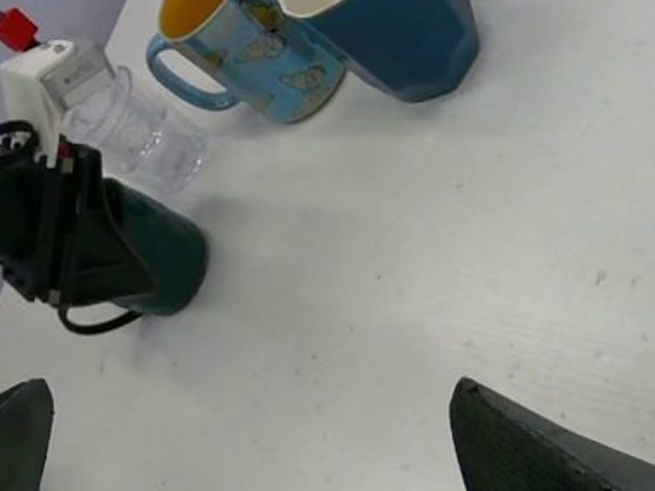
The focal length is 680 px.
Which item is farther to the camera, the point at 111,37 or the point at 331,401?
the point at 111,37

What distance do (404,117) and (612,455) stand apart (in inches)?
14.78

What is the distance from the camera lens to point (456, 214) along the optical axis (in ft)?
1.313

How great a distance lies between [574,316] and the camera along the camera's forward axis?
13.21 inches

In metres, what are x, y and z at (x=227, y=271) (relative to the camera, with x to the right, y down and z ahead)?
(-0.075, 0.020, 0.506)

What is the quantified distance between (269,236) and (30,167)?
174mm

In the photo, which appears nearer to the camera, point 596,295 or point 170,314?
point 596,295

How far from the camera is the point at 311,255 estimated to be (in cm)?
45.8

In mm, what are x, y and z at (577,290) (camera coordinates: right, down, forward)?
(119, 22, 340)

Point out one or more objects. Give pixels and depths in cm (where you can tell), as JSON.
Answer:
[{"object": "glass", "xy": [139, 130]}, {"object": "teal cup", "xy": [156, 262], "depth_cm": 48.3}]

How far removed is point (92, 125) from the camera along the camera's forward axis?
1.693 feet

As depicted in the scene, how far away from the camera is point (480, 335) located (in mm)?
361

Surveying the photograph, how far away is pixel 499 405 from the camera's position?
12.3 centimetres

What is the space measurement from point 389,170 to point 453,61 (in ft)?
0.245

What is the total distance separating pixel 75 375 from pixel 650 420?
0.461 m

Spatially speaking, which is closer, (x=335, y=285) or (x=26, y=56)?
(x=26, y=56)

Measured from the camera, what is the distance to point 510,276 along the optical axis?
36.5cm

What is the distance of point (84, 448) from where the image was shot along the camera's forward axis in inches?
21.01
